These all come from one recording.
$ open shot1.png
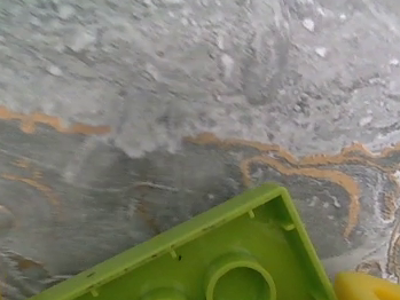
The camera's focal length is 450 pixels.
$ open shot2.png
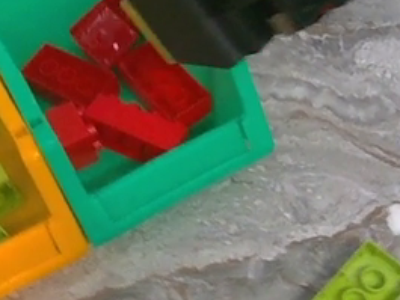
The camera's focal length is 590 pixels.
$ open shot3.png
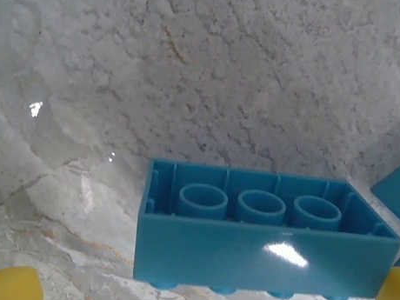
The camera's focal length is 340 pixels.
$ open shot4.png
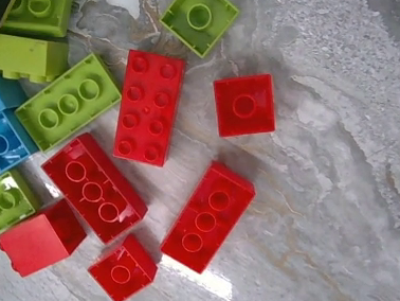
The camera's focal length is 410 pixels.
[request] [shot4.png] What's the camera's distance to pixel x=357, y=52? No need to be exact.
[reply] around 0.25 m
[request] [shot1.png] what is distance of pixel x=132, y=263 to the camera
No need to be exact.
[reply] around 0.08 m
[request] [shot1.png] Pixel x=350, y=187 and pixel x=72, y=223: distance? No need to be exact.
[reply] around 0.06 m
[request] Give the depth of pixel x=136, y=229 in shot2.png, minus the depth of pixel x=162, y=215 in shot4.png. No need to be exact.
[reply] 0.09 m
